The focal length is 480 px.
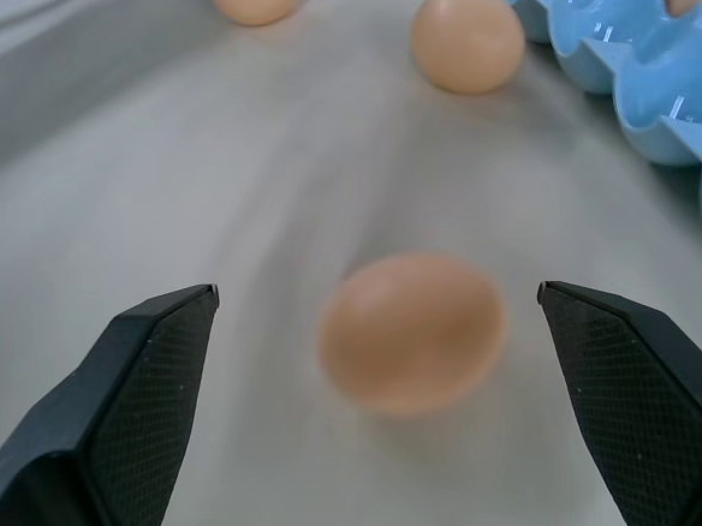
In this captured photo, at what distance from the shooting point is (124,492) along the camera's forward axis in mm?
61

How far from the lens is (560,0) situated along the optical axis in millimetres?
201

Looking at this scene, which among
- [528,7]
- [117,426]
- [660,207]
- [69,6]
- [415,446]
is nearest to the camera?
[117,426]

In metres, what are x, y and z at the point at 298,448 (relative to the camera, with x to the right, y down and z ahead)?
(-0.013, 0.047, 0.119)

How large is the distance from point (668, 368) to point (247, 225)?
5.67 inches

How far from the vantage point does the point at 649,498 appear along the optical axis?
6.5cm

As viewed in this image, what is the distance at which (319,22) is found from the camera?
25.7 centimetres

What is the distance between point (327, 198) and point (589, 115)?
115 millimetres

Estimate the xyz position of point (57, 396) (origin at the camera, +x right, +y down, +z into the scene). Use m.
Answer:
(-0.037, 0.017, 0.060)

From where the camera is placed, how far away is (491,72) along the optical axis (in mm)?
199

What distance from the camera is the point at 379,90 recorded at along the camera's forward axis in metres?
0.218

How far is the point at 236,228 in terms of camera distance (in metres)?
0.178

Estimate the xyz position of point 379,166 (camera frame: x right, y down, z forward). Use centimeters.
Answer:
(1.1, -3.9, 19.0)

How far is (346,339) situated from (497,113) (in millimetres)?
124

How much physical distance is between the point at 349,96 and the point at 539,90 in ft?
0.277

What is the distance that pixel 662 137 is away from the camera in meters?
0.154

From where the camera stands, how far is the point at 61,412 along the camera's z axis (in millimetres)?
58

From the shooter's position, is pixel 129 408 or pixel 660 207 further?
pixel 660 207

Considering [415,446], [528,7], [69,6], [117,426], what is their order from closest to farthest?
1. [117,426]
2. [415,446]
3. [528,7]
4. [69,6]

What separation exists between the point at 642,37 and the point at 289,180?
0.156 metres

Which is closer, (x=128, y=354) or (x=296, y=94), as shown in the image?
(x=128, y=354)

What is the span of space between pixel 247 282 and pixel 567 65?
0.158m

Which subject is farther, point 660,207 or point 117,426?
point 660,207
